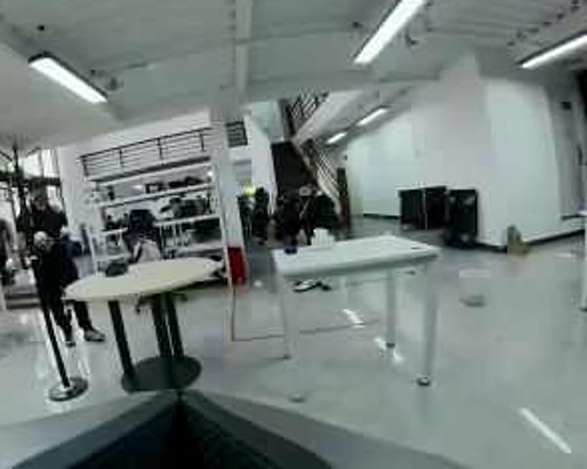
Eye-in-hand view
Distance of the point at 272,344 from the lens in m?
Around 2.14 m
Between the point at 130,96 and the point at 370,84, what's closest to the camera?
The point at 130,96
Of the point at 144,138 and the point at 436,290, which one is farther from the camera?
The point at 144,138
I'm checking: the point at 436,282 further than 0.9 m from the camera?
Yes
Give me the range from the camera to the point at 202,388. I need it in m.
Around 1.59 m
